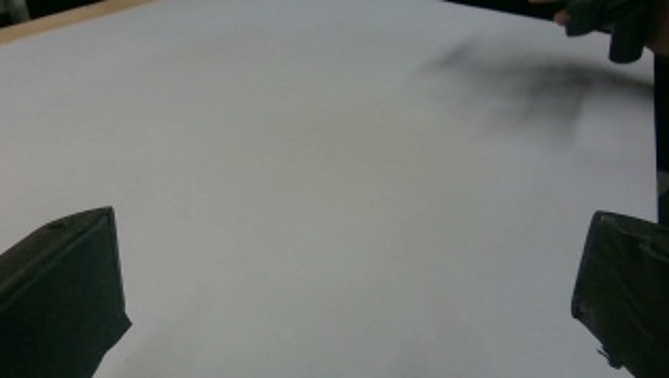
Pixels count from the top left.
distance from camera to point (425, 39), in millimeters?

480 millimeters

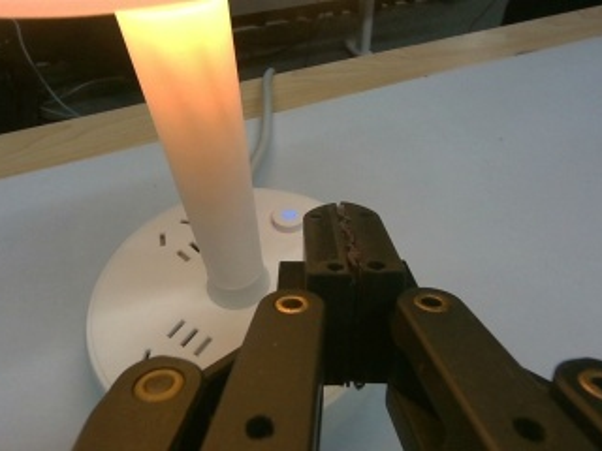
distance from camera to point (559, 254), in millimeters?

201 millimeters

